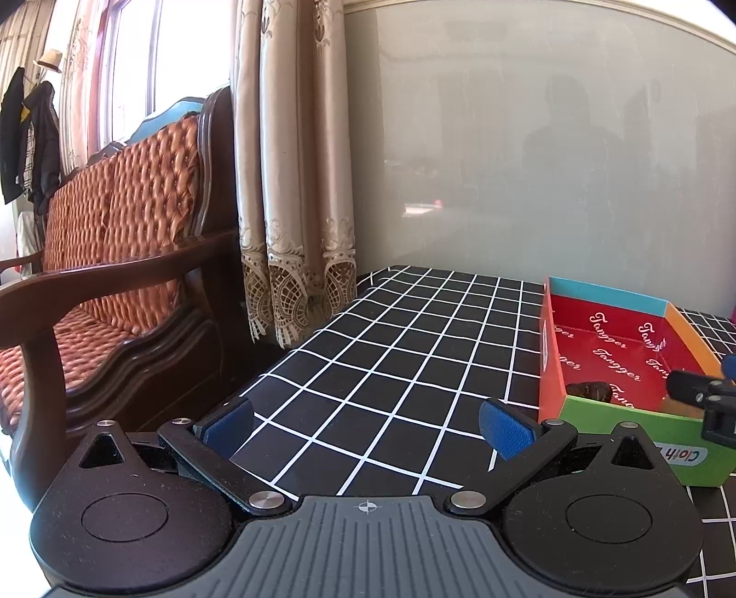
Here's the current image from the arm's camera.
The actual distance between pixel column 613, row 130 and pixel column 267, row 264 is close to 25.3 inches.
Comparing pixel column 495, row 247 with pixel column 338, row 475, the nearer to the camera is pixel column 338, row 475.
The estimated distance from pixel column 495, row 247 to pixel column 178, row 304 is 24.1 inches.
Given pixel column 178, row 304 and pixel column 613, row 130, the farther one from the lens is pixel column 178, row 304.
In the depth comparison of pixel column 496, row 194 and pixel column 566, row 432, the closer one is pixel column 566, row 432.
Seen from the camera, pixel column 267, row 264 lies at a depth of 22.8 inches.
